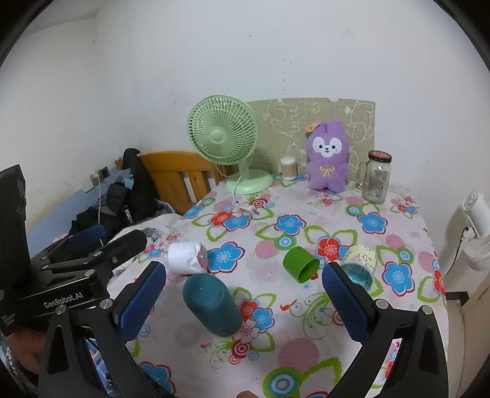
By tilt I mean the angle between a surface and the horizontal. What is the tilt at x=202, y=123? 83°
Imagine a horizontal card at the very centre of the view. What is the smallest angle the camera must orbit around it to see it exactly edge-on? 29°
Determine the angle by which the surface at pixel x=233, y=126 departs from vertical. 2°
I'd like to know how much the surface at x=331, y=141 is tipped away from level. 49°
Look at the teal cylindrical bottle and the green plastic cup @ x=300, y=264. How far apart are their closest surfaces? 0.11 meters
